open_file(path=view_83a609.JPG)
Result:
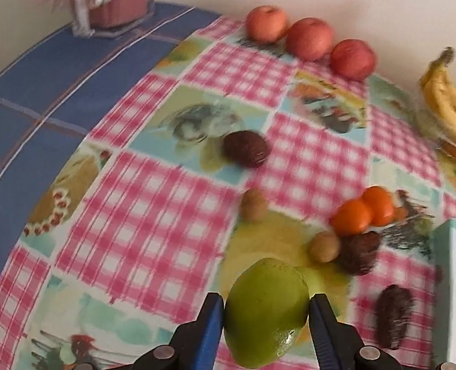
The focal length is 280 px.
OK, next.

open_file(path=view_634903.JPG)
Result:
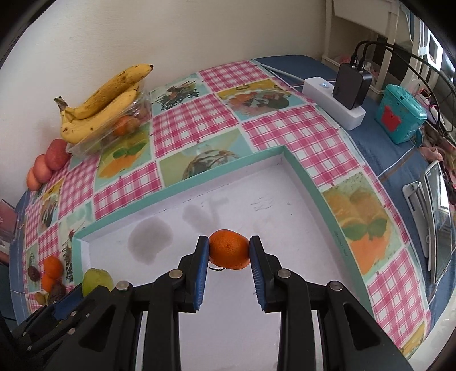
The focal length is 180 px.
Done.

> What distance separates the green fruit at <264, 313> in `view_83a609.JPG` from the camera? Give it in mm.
Approximately 98 millimetres.
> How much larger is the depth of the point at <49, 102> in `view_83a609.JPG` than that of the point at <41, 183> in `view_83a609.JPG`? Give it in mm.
Approximately 63 millimetres.
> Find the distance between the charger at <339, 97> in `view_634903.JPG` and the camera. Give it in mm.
Approximately 193 millimetres.
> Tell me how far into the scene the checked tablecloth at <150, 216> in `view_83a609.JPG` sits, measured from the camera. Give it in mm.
Approximately 220 millimetres.
